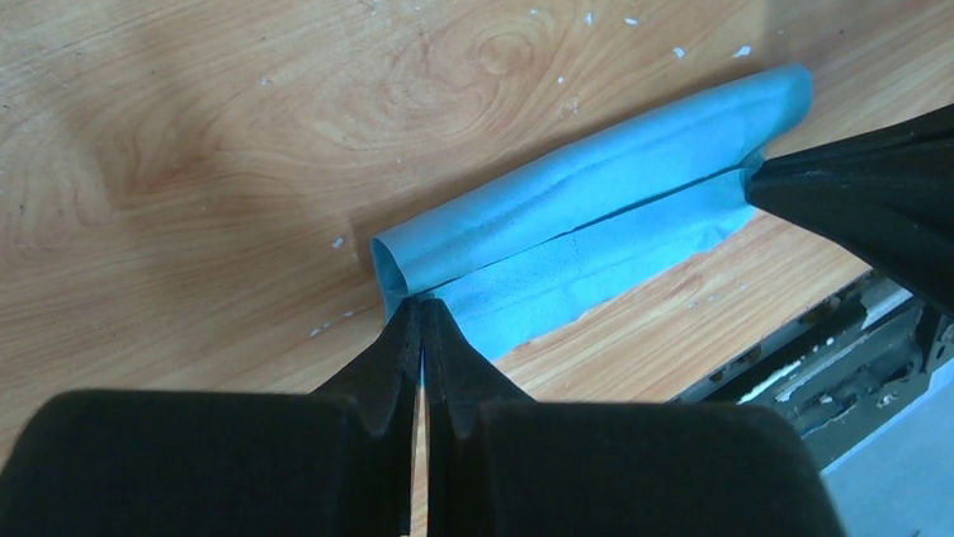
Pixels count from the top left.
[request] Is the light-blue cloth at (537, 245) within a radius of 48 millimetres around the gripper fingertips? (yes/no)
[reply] Yes.
